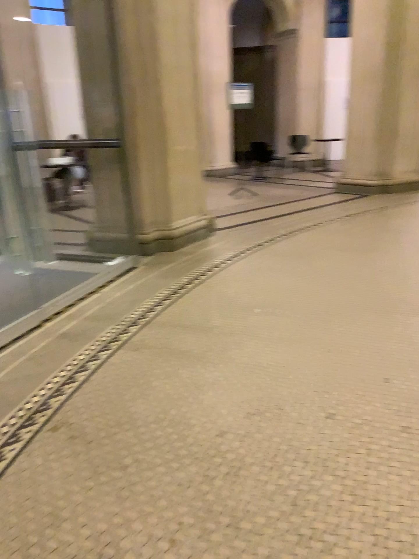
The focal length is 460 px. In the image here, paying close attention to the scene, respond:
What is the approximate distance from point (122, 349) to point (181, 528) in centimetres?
137

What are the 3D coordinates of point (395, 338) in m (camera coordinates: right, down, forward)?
(1.14, 0.40, 2.82)

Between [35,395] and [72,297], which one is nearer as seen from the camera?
[35,395]

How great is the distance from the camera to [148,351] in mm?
2779

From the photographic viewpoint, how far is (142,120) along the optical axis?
460 cm

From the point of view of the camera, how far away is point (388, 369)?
8.18 feet

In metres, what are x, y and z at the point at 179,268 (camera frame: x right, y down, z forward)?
(-0.27, -0.04, 4.26)

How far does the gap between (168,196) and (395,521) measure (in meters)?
3.95

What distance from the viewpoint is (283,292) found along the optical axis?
3.59 m

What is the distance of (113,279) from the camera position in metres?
4.03

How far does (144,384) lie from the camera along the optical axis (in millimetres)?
2439

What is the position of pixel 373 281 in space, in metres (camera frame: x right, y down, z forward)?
(1.34, 0.07, 3.76)

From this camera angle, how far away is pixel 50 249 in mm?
4816

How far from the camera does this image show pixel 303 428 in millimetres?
2055

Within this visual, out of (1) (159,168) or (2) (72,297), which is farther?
(1) (159,168)

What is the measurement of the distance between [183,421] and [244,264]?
2.33 m

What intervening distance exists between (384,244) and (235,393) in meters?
3.03

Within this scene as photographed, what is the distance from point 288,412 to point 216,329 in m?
0.97

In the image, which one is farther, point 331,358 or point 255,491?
point 331,358

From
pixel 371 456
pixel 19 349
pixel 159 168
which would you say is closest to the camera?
pixel 371 456

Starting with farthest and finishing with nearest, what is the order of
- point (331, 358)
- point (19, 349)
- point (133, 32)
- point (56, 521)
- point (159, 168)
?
point (159, 168), point (133, 32), point (19, 349), point (331, 358), point (56, 521)

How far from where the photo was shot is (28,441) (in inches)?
80.1

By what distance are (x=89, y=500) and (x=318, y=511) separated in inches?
32.7
